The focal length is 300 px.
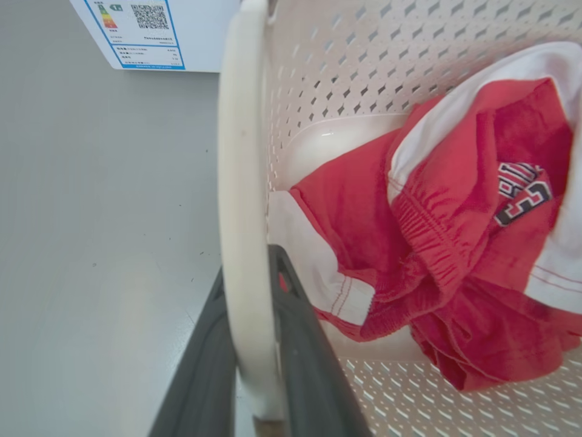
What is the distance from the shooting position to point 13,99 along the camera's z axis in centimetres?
20.1

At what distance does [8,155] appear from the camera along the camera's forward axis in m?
0.199

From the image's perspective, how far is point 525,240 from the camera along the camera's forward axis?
0.172 meters

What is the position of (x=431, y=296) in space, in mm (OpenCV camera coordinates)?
(75, 42, 167)

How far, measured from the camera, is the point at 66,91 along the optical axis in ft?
0.683

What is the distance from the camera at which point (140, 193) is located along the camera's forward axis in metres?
0.214

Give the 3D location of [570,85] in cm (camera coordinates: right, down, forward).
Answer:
(15.3, -7.3, 16.7)

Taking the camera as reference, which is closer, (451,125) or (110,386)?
(451,125)

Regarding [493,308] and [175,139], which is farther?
[175,139]

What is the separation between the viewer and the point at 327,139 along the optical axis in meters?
0.206

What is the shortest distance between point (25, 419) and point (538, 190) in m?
0.364

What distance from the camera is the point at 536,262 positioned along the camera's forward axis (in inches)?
6.61

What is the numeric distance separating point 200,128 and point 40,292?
0.559ft

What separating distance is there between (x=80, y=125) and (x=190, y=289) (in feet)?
0.500

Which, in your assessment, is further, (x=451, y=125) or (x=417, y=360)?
(x=417, y=360)

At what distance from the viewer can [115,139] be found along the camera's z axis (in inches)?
8.36

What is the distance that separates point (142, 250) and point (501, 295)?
0.235 meters
